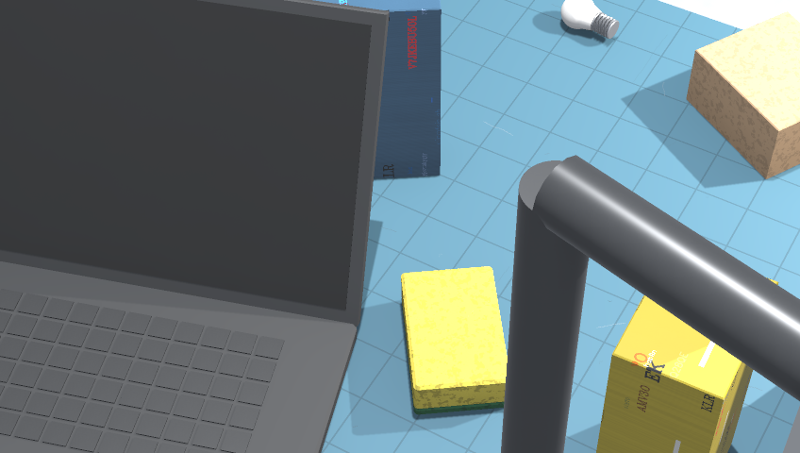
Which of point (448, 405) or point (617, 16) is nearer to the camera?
point (448, 405)

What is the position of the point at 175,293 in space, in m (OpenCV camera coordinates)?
(-0.157, 0.046, 1.009)

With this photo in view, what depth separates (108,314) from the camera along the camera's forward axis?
0.996 metres

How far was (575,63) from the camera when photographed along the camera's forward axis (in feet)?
3.839

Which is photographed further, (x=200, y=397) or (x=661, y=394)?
(x=200, y=397)

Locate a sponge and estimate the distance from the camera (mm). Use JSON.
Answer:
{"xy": [454, 340], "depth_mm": 954}

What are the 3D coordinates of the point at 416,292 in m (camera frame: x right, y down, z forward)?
(0.011, 0.044, 0.981)

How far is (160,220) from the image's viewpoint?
0.992m

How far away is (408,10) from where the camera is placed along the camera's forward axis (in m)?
0.967

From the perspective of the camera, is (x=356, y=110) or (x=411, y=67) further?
(x=411, y=67)

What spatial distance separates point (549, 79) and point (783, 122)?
197mm

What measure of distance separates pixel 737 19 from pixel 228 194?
1341 millimetres

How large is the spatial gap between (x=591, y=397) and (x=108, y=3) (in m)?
0.410

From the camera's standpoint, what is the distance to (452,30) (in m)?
1.198

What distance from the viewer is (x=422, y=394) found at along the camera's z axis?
936mm

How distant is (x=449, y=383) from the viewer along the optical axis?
932mm

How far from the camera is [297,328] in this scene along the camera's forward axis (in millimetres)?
987

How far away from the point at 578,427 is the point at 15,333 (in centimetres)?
38.5
